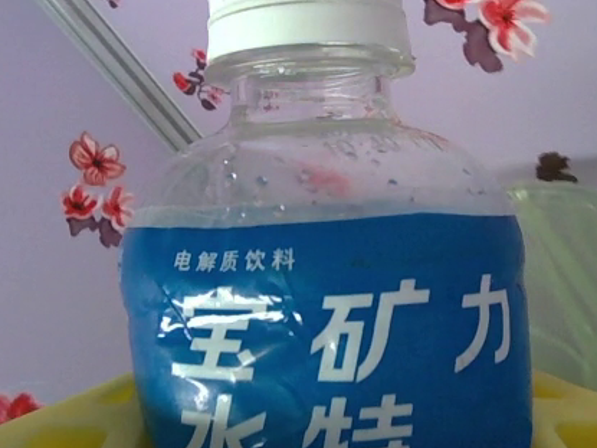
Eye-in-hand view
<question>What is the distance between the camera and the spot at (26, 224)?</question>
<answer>The spot at (26, 224) is at a depth of 65.7 cm.</answer>
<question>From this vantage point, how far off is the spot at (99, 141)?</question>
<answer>From where the picture was taken, the spot at (99, 141) is about 70.1 cm away.</answer>
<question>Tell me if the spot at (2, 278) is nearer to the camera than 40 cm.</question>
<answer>nope</answer>
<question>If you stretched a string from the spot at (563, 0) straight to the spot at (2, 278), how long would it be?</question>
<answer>The estimated distance from the spot at (2, 278) to the spot at (563, 0) is 62.1 cm.</answer>
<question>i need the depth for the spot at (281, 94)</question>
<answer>The spot at (281, 94) appears at a camera distance of 8.2 cm.</answer>
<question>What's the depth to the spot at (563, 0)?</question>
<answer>The distance between the camera and the spot at (563, 0) comes out to 32.0 cm.</answer>
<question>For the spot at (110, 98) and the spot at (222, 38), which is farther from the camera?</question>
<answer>Of the spot at (110, 98) and the spot at (222, 38), the one sitting further away is the spot at (110, 98).</answer>
